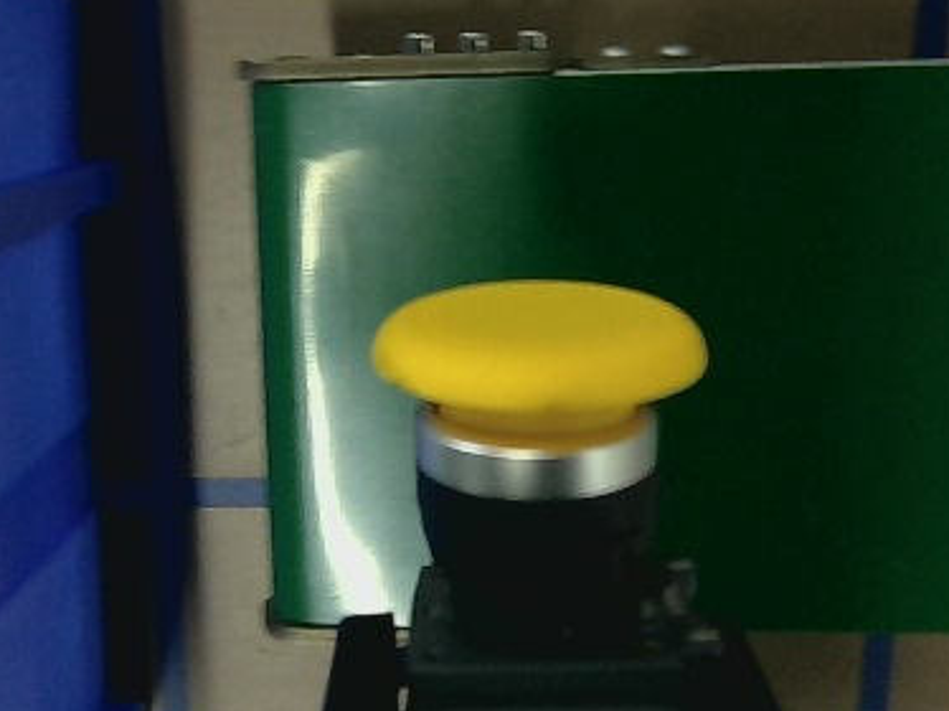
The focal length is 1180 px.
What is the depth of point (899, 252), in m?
0.30
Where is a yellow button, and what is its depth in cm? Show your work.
Pixel: (516, 359)
Endpoints: (379, 369), (704, 349)
Span in the image = √((704 − 379)² + (369 − 349)²) = 326 px
True span ≈ 4.1 cm
Depth = focal length × true span / span in the image = 1180 × 4.1 / 326 = 14.8 cm
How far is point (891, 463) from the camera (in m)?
0.31
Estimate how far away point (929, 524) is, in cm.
31.0
